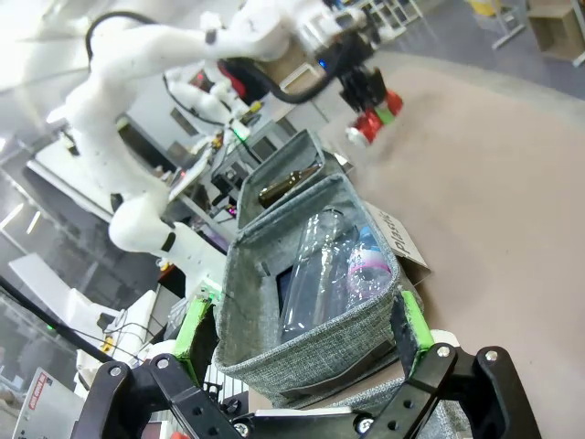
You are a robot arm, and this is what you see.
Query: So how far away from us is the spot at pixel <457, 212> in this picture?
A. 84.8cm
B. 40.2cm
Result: B
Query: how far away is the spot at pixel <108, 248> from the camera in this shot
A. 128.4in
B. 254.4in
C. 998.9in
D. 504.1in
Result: A
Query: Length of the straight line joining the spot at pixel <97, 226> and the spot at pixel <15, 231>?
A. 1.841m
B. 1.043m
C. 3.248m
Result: B
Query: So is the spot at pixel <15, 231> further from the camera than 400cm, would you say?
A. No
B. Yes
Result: A
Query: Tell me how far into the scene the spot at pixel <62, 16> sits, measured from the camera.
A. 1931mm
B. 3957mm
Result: A
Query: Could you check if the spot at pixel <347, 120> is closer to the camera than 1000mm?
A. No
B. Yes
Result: B
